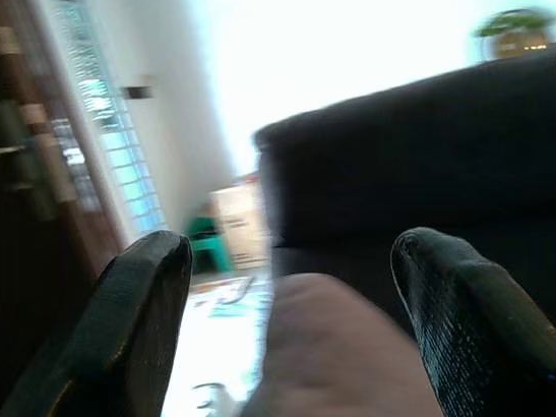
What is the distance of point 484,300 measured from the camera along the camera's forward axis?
0.07m

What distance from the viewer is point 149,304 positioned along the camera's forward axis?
65 mm

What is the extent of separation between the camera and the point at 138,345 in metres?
0.06

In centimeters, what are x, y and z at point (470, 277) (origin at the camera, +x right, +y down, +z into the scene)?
(3.3, 1.2, 7.0)

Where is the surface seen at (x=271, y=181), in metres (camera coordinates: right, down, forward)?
(-0.012, -0.047, 0.728)

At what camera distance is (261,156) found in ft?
2.46

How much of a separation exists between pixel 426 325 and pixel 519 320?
0.03 meters

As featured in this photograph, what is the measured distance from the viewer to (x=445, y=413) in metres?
0.08

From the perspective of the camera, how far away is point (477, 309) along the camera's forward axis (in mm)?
66

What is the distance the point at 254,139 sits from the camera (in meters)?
0.78

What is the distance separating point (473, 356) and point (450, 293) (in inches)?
0.45

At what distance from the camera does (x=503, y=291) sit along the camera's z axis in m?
0.07

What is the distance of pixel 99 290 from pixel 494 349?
6.4 centimetres

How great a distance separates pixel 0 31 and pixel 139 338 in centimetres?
102.4

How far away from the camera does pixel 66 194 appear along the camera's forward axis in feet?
2.92

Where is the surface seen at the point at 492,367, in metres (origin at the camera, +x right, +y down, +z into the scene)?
(0.033, 0.024, 0.062)
